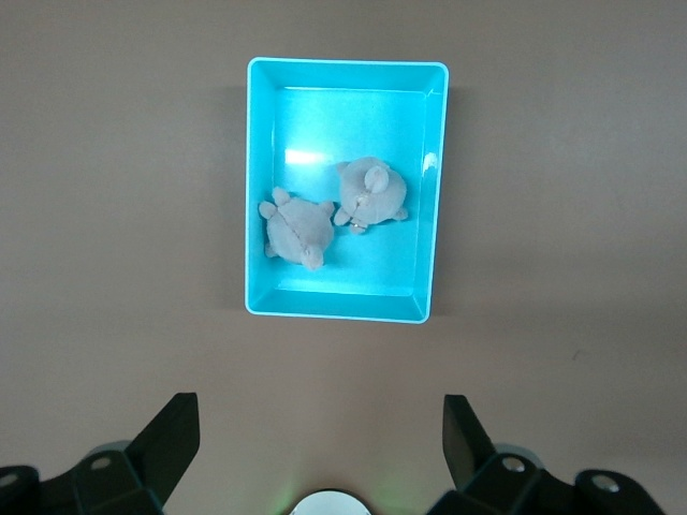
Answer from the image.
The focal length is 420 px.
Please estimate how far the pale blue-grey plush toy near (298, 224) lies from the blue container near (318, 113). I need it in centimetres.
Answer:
Roughly 17.3 cm in a straight line.
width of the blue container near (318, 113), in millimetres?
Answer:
Close to 244 mm.
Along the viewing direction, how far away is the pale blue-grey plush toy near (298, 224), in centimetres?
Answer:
Approximately 55.6 cm.
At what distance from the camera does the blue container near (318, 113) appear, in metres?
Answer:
Looks like 0.600 m.
